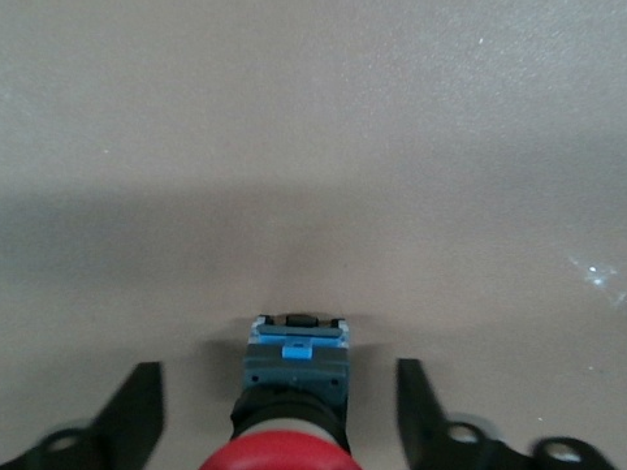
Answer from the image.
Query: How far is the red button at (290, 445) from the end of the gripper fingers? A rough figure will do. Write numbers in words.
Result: seven centimetres
